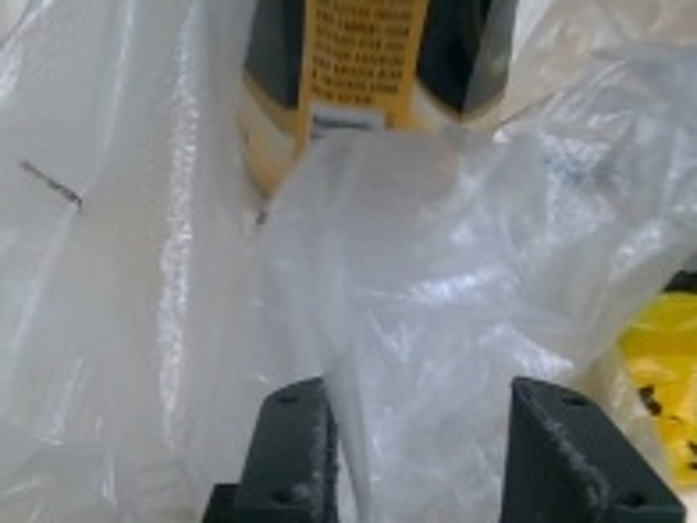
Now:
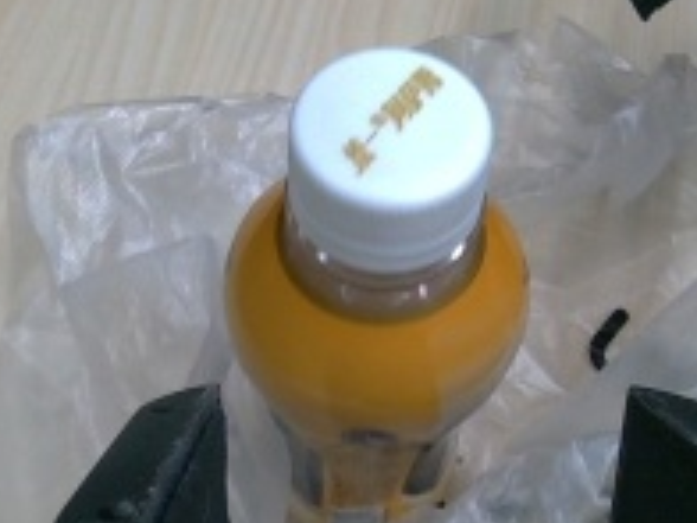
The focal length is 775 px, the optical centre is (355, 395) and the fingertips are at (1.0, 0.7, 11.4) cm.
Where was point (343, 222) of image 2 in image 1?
out of view
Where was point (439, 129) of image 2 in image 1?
out of view
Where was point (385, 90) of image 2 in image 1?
out of view
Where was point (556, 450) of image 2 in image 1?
[675, 58]
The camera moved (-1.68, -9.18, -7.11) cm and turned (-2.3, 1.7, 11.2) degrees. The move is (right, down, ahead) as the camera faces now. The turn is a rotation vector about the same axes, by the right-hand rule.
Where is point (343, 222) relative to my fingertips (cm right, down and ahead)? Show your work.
Match in image 1: out of view, so can't triangulate
Estimated depth ≈ 11.1 cm
Right of the camera = (x − centre x) × depth ÷ focal length = (343 − 355) × 11.1 ÷ 775 = -0.2 cm
Down from the camera = (y − centre y) × depth ÷ focal length = (222 − 395) × 11.1 ÷ 775 = -2.5 cm
From the fingertips = (right, down, depth) − fingertips = (-0.2, -2.5, 11.1) − (1.0, 0.7, 11.4) = (-1.2, -3.2, -0.3) cm
Between the fingers? no
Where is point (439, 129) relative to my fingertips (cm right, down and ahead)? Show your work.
Match in image 1: out of view, so can't triangulate
Estimated depth ≈ 11.0 cm
Right of the camera = (x − centre x) × depth ÷ focal length = (439 − 355) × 11.0 ÷ 775 = 1.2 cm
Down from the camera = (y − centre y) × depth ÷ focal length = (129 − 395) × 11.0 ÷ 775 = -3.8 cm
From the fingertips = (right, down, depth) − fingertips = (1.2, -3.8, 11.0) − (1.0, 0.7, 11.4) = (0.2, -4.5, -0.4) cm
Between the fingers? no
